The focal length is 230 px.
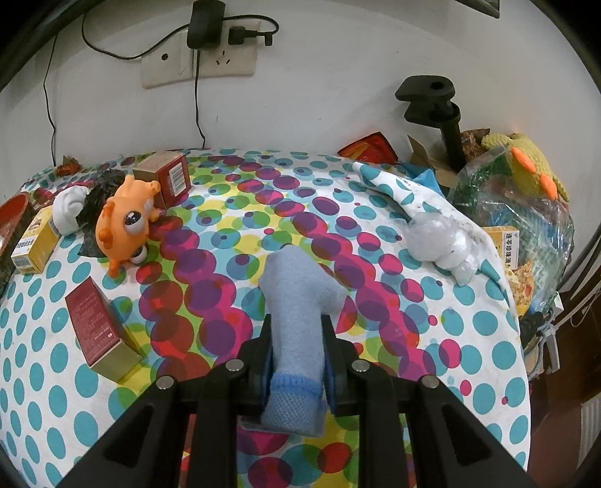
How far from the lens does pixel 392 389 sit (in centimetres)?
6.2

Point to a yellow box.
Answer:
(36, 240)

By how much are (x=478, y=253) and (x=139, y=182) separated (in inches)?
12.01

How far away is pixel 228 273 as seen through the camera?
0.159 meters

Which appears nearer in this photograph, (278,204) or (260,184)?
(278,204)

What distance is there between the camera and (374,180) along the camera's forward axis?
9.13 inches

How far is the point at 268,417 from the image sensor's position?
64 millimetres

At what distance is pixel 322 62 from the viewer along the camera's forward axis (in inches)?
8.59

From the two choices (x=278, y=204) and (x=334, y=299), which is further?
(x=278, y=204)

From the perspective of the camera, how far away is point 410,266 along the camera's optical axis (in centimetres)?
18.2

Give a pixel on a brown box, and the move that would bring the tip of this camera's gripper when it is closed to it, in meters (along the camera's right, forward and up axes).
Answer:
[165, 176], offset (-0.124, 0.054, 0.114)

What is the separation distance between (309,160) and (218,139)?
0.141 metres

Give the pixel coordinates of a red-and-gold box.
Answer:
(101, 338)

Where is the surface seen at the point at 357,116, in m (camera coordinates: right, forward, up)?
(0.089, 0.278, 0.206)

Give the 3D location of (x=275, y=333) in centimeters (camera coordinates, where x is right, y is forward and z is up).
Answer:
(-0.9, 9.4, -3.1)

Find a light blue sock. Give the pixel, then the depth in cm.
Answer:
[297,300], 10.3 cm

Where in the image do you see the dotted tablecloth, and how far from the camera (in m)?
(240, 240), 0.182 m

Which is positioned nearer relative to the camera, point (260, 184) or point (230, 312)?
point (230, 312)

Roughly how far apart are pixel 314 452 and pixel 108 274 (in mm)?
194

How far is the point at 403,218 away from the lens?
229mm

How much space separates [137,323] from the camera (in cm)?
12.3

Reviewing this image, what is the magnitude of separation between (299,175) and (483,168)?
265 mm

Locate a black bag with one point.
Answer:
(96,201)
